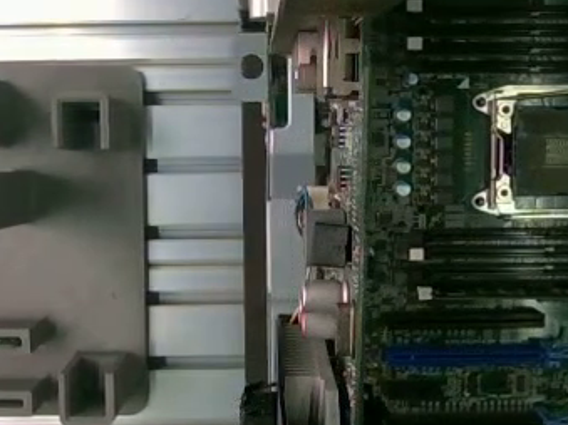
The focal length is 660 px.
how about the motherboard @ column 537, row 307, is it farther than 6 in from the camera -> Yes.
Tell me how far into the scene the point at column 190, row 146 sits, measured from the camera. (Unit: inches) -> 15.3 in.
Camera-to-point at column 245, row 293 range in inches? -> 14.9 in.
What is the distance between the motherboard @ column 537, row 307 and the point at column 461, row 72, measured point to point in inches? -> 5.5 in.
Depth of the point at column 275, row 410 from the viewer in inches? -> 5.4 in.
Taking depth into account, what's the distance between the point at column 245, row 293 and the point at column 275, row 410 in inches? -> 9.6 in.
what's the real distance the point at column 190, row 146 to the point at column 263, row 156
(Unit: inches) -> 1.9 in.
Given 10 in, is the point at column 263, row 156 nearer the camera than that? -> No.
